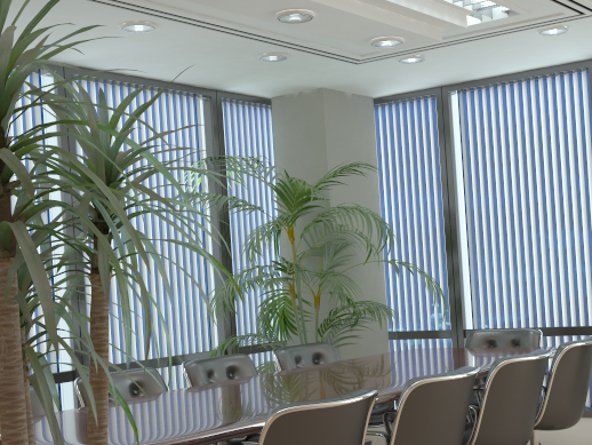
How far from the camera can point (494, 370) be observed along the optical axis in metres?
5.14

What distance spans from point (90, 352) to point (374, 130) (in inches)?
305

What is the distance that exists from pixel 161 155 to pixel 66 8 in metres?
2.49

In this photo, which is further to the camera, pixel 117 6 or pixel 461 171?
pixel 461 171

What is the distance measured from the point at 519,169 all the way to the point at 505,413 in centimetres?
413

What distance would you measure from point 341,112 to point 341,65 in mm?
1112

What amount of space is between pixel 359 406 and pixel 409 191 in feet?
19.0

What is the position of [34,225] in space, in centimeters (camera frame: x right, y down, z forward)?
(-53, 1, 212)

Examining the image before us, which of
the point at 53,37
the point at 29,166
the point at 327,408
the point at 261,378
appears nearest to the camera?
the point at 327,408

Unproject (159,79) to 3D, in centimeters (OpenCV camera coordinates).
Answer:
(-110, -116, 845)

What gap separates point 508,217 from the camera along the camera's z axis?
899 centimetres

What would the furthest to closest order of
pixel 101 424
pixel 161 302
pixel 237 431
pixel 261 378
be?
pixel 161 302 > pixel 261 378 > pixel 237 431 > pixel 101 424

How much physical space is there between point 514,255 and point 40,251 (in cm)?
408

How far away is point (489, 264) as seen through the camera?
9148 millimetres

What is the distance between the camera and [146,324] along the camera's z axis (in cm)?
192

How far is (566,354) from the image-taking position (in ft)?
19.2

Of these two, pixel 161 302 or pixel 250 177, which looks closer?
pixel 161 302

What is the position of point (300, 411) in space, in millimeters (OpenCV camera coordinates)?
(16, 726, 3871)

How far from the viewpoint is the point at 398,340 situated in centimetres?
977

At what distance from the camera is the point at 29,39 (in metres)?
1.90

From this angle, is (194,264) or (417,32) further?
(194,264)

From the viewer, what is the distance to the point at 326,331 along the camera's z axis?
324 inches

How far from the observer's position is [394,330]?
9733mm
